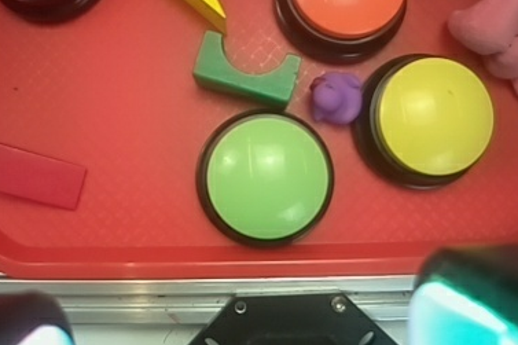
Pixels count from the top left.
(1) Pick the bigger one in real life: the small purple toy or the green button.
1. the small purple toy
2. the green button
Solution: 2
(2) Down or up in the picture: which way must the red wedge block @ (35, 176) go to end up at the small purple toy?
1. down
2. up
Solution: 2
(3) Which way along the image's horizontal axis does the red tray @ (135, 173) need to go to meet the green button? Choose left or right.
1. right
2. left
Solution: 1
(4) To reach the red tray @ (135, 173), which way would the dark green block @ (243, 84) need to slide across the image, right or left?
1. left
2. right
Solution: 1
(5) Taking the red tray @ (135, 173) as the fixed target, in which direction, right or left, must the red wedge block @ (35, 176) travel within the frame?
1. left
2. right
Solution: 2
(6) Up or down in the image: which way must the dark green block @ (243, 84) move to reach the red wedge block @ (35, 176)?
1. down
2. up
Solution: 1
